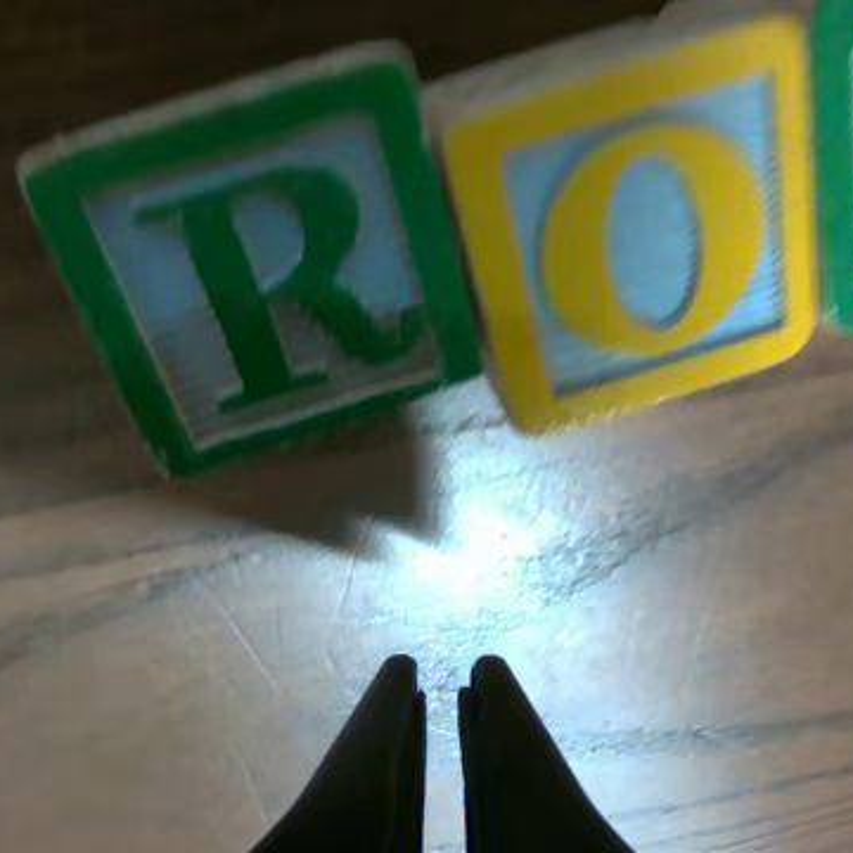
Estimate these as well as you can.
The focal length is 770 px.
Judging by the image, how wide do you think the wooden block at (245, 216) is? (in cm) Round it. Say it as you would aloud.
three centimetres
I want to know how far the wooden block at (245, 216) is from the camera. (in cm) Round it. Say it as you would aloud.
six centimetres
